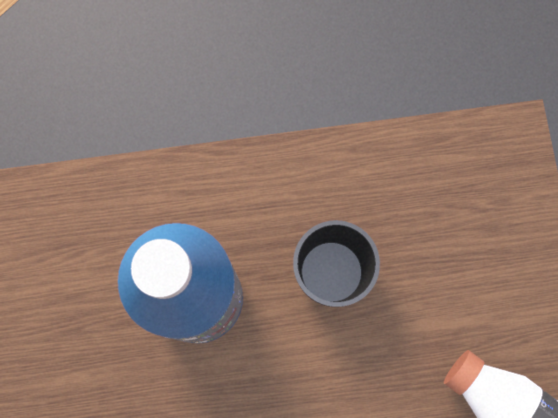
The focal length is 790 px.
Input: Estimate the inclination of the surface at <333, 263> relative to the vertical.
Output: about 90 degrees
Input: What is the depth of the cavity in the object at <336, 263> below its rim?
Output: about 5.5 centimeters
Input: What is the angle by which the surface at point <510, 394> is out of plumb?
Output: about 65 degrees
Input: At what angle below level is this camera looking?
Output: about 79 degrees
